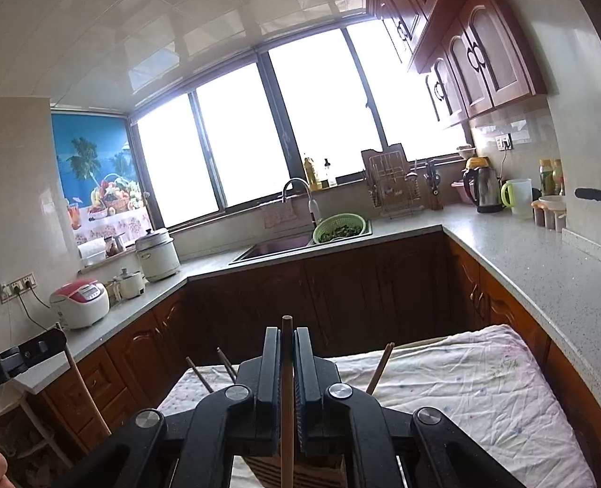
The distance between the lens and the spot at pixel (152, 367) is 1.19 metres.
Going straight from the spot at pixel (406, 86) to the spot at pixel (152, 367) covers 2.38 metres.
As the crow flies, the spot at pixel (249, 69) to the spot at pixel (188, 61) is 0.49 metres.
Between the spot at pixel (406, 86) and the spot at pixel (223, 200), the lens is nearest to the spot at pixel (406, 86).
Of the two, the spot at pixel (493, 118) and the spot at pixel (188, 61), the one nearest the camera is the spot at pixel (493, 118).
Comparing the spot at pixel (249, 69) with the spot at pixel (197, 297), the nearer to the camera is the spot at pixel (197, 297).
